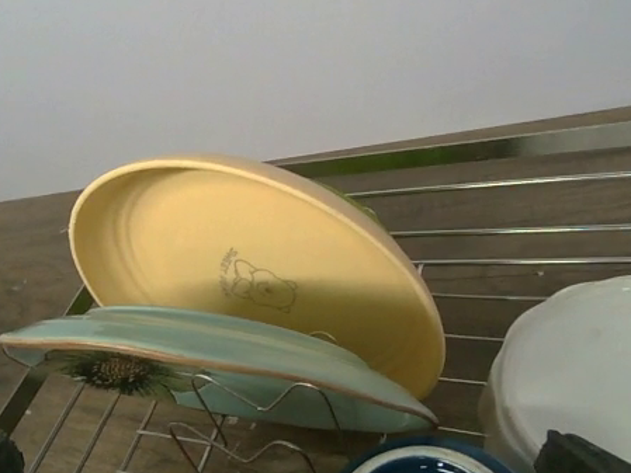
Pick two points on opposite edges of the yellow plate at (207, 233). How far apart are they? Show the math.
Actual size ≈ 17.0 cm
Opposite edges: (76, 203), (435, 308)
Size in the image = √((435 − 76)² + (308 − 203)²) = 374 px
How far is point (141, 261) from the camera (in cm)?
31.0
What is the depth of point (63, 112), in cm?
61.4
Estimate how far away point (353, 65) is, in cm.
46.6
